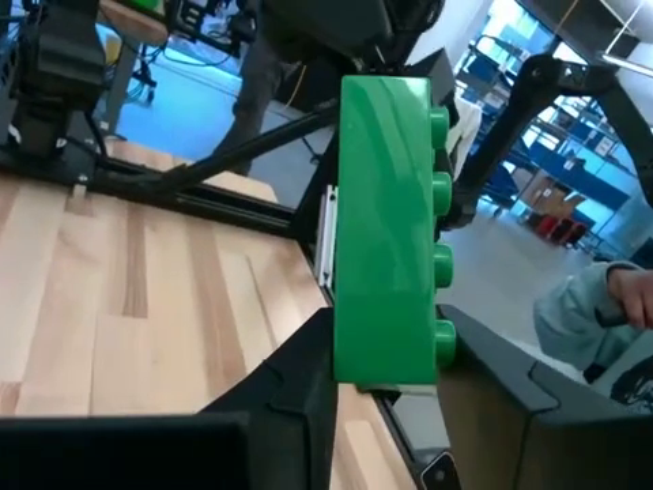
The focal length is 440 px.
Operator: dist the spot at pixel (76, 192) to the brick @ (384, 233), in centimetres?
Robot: 54.6
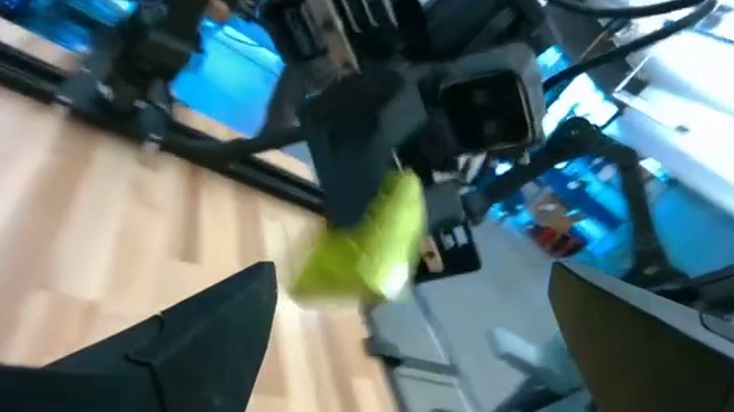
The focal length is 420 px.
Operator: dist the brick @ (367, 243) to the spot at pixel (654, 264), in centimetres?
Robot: 74.1
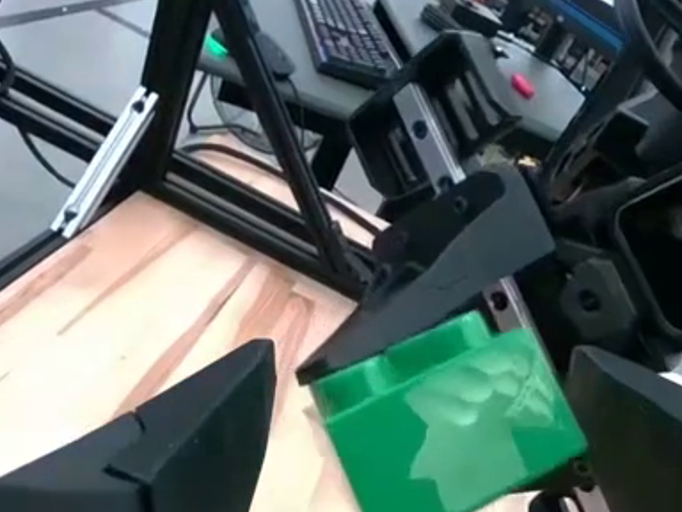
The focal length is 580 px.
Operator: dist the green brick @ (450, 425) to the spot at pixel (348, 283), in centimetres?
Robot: 52.4
